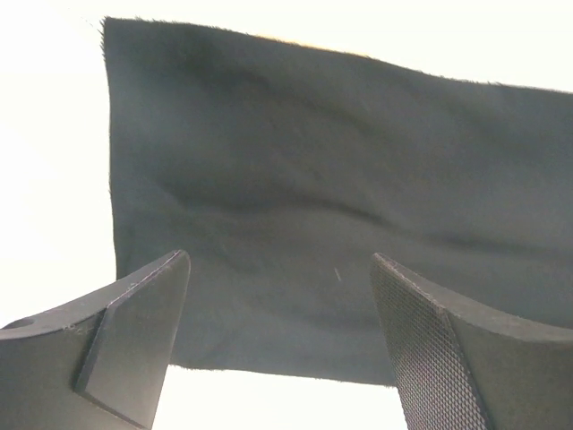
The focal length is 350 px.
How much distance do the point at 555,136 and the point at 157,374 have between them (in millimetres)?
256

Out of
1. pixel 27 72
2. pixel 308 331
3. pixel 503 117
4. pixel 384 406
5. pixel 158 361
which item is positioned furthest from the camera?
pixel 384 406

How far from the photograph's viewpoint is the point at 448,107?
0.206 m

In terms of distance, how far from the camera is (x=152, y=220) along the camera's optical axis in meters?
0.219

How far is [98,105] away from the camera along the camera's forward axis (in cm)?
19.5

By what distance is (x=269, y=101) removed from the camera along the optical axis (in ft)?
0.656

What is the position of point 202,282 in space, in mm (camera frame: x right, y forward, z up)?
(-51, 235, -43)

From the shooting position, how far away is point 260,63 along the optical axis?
0.193 meters

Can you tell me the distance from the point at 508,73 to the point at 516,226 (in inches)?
3.90

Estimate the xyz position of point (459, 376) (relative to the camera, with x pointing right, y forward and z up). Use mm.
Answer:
(40, 77, -35)

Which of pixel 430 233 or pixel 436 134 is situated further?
pixel 430 233

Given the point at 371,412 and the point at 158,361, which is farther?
the point at 371,412

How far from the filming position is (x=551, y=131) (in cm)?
21.4

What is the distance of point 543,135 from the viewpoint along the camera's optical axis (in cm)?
21.5

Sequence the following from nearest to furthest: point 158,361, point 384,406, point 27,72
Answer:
point 158,361
point 27,72
point 384,406

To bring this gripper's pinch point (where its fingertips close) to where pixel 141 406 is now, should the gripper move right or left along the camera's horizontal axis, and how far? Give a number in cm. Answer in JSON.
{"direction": "left", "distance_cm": 4.1}

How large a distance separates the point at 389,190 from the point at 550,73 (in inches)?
4.45

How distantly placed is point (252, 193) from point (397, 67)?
0.110 meters

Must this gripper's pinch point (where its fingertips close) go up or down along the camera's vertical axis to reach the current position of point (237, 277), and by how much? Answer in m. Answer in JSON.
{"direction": "down", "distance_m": 0.021}

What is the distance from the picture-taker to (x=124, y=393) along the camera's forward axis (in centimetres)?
9.4

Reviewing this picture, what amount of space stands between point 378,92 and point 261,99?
0.220 ft

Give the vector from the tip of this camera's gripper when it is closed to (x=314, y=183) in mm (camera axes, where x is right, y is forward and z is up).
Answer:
(23, 67, 40)

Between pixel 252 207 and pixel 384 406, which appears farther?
pixel 384 406

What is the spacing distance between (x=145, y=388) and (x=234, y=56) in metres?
0.164

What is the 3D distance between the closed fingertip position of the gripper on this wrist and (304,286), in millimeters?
97

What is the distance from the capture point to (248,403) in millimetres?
272

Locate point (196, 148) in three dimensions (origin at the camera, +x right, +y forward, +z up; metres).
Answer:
(-0.049, 0.206, 0.041)
